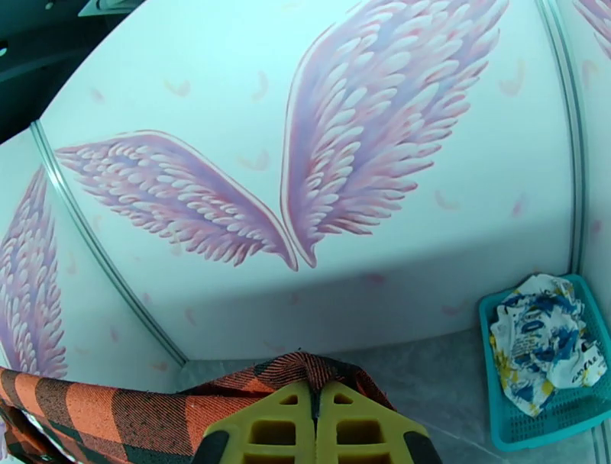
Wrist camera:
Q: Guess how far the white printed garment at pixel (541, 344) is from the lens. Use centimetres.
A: About 47 cm
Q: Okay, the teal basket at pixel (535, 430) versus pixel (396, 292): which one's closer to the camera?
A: The teal basket at pixel (535, 430)
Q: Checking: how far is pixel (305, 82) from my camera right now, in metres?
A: About 0.48 m
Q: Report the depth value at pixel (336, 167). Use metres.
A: About 0.55 m
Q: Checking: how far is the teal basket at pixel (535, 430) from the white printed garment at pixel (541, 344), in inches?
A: About 7 in
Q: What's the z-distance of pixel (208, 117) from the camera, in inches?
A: About 21 in
